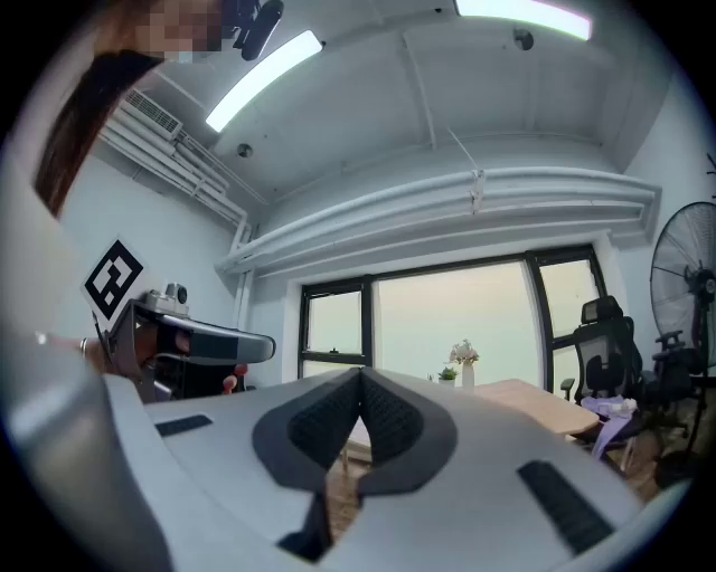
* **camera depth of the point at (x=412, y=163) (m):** 1.64
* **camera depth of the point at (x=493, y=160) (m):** 1.26
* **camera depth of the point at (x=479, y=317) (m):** 1.39
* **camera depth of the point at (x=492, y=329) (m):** 1.31
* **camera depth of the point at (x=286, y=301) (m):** 1.95
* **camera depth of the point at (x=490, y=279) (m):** 1.43
